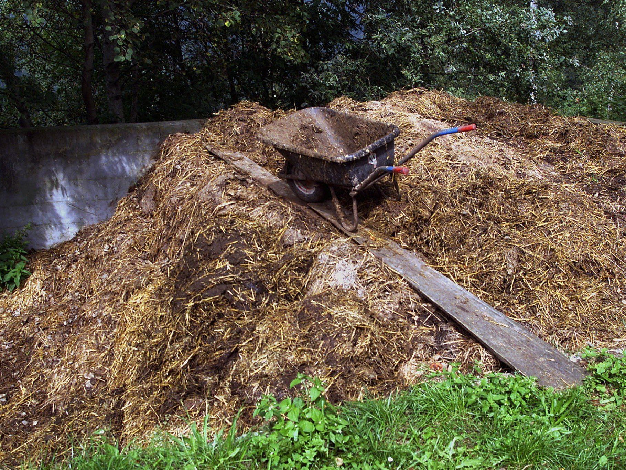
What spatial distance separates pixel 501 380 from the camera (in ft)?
9.30

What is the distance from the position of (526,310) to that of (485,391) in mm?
1107

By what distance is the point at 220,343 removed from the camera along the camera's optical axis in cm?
330

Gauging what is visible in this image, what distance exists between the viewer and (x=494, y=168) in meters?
4.72

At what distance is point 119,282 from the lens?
14.5ft

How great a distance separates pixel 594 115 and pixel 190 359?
823 cm

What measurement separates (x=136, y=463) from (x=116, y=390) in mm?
1055

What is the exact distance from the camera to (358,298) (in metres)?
3.43

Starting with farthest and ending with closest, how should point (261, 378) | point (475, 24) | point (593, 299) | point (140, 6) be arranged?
point (475, 24) → point (140, 6) → point (593, 299) → point (261, 378)

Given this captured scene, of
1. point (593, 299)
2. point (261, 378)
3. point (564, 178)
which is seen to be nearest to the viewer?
point (261, 378)

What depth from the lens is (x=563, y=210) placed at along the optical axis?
14.3 feet

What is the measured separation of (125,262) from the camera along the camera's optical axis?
4637 mm

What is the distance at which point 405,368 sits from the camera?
3.11m

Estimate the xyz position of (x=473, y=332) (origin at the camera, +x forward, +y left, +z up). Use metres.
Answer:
(3.18, -1.02, -0.62)

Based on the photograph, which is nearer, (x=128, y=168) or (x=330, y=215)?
(x=330, y=215)

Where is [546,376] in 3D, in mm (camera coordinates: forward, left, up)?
(2885, -1349, -815)

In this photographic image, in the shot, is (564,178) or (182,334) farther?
(564,178)

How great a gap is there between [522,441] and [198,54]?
21.1 ft

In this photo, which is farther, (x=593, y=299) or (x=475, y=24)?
(x=475, y=24)

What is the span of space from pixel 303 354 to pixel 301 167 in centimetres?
183

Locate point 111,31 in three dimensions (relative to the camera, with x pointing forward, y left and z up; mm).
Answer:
(6000, 2417, 2440)

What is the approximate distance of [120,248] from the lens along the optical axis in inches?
193

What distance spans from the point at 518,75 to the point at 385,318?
6486 mm
